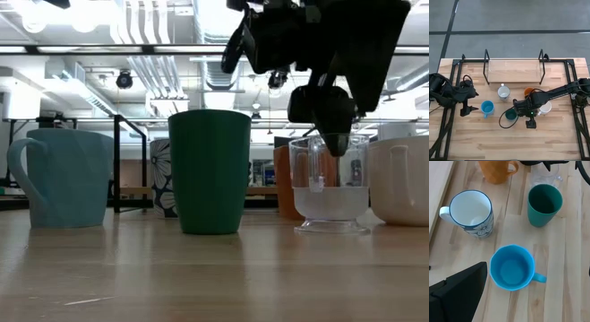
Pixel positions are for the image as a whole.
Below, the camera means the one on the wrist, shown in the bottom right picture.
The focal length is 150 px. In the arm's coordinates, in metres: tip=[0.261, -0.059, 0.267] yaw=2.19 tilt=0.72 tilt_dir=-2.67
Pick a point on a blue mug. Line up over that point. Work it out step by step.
Blue mug: at (512, 268)
Spot straight below the gripper: (520, 285)
Gap right in the picture ~ -0.013 m
Gap up in the picture ~ 0.047 m
Picture right, in the arm's axes = (cos(yaw), sin(yaw)) = (cos(2.19), sin(2.19)) = (-0.580, 0.814)
Picture up, in the arm's axes = (-sin(yaw), cos(yaw)) = (-0.814, -0.580)
Move = gap right * picture right + gap up * picture up = -0.013 * (-0.580, 0.814) + 0.047 * (-0.814, -0.580) = (-0.031, -0.038) m
Target = tip + move = (0.261, -0.059) + (-0.031, -0.038) = (0.230, -0.097) m
Distance to move = sqrt((-0.031)**2 + (-0.038)**2) = 0.049 m
Lined up before the move (within 0.02 m)? 0.049 >= 0.02, so no
